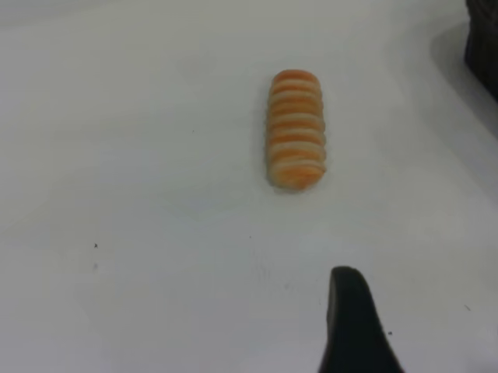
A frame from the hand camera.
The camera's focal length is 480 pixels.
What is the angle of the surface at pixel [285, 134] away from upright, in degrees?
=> 68
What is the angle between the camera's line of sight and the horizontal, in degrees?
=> 63
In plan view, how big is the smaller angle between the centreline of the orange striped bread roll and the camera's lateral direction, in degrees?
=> 89
